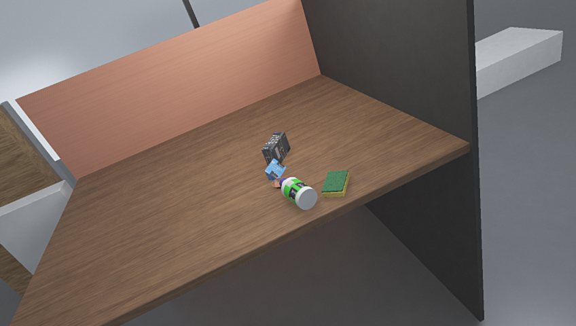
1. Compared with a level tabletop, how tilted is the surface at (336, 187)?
1°
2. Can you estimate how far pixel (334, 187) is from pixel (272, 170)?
0.26 m
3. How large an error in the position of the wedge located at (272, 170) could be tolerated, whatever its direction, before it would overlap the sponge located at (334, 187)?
0.18 m
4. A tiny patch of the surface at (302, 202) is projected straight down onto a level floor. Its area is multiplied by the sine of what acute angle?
0°
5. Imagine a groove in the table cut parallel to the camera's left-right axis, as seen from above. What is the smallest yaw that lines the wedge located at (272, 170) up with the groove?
66°
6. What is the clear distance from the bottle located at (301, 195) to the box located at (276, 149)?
0.15 m
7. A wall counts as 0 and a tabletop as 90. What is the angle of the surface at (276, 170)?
43°
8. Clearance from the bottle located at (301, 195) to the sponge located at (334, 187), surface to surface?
0.02 m
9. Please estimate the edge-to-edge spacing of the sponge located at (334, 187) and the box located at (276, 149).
0.22 m
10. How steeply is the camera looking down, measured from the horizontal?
30°
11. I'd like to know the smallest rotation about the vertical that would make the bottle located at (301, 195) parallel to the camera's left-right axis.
58°
